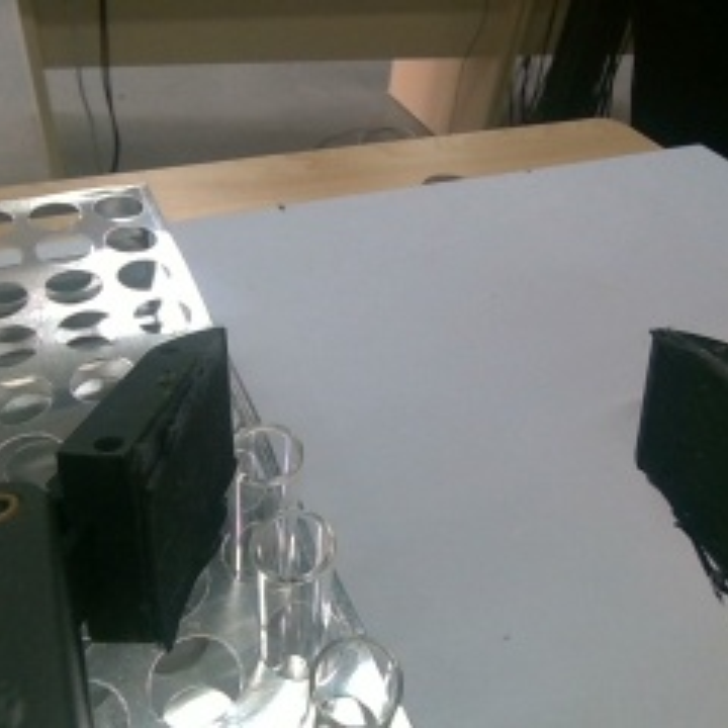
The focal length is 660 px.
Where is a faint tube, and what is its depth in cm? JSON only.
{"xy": [353, 680], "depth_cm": 14.0}
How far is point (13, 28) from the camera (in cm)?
233.6
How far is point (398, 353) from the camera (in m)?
0.329
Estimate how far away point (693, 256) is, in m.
0.437
